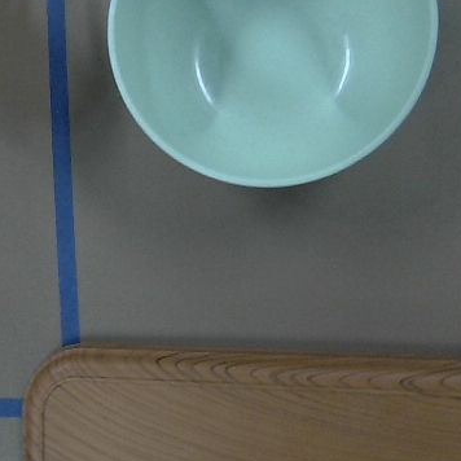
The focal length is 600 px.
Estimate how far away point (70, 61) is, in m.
0.321
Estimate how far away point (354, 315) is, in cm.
31.0
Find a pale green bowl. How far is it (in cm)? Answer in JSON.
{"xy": [271, 21], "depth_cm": 30.1}
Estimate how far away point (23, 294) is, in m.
0.334
